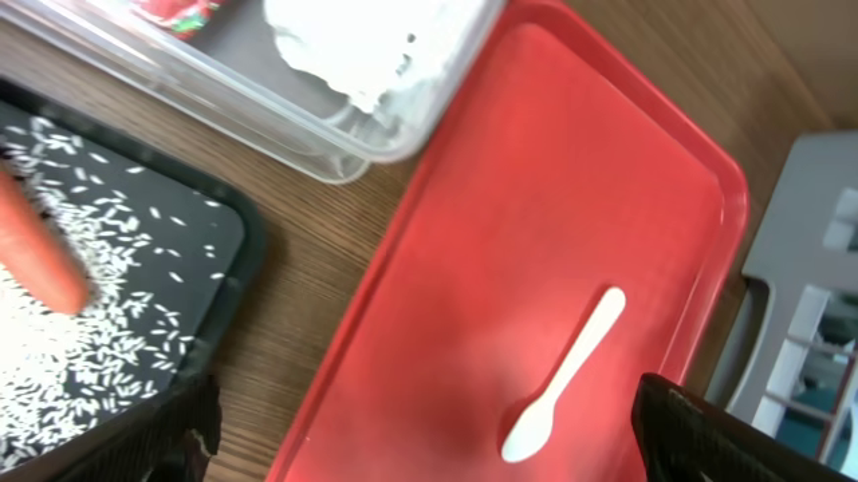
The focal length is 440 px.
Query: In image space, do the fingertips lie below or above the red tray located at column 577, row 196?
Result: The fingertips appear below the red tray located at column 577, row 196 in the image.
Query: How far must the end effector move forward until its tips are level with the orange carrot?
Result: The approach-axis offset between the TCP and the orange carrot is 4.0 in.
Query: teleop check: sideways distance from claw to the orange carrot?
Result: Relative to the jaws, the side-to-side position of the orange carrot is 7.0 in to the left.
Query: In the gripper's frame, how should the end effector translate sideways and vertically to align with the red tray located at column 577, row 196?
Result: To line the gripper up with the red tray located at column 577, row 196 in its own frame, it should move 4.4 in to the right and 1.6 in down.
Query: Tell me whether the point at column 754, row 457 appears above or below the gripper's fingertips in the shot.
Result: The point at column 754, row 457 appears below the gripper's fingertips in the shot.
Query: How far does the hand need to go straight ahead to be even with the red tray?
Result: In the pointing direction, the distance still to close between the jaws and the red tray is 9.6 in.
